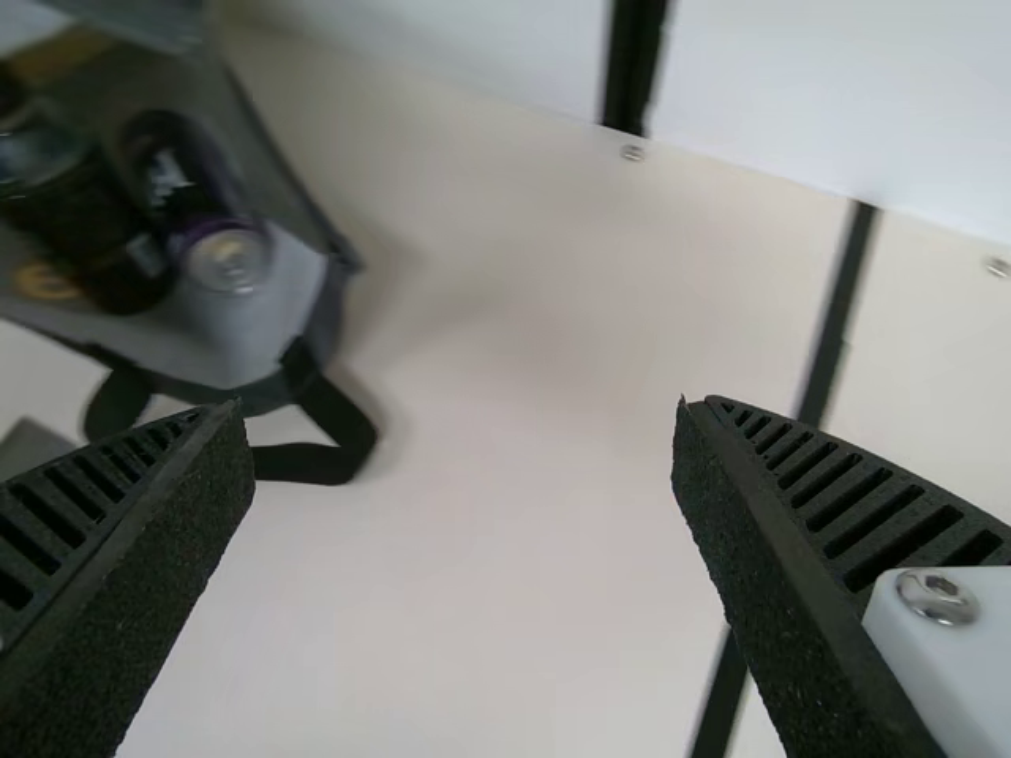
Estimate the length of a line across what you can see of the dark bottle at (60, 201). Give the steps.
True size ≈ 6.0 cm
Edges: (30, 233), (104, 156)
Size in the image = √((104 − 30)² + (233 − 156)²) = 107 px
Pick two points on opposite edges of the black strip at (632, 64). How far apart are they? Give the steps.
True size ≈ 3.1 cm
Edges: (609, 60), (654, 68)
Size in the image = √((654 − 609)² + (68 − 60)²) = 46 px
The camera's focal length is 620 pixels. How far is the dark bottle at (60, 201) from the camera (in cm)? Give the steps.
Distance = focal length × true size / size in the image = 620 × 6.0 / 107 = 34.8 cm
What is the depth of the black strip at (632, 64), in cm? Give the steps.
Distance = focal length × true size / size in the image = 620 × 3.1 / 46 = 41.8 cm
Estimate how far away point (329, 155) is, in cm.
47.8
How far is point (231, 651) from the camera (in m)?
0.337
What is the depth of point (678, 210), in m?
0.440
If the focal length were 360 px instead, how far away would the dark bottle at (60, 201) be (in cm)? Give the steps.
Distance = focal length × true size / size in the image = 360 × 6.0 / 107 = 20.2 cm
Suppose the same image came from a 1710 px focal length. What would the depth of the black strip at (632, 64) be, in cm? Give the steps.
Distance = focal length × true size / size in the image = 1710 × 3.1 / 46 = 115.2 cm
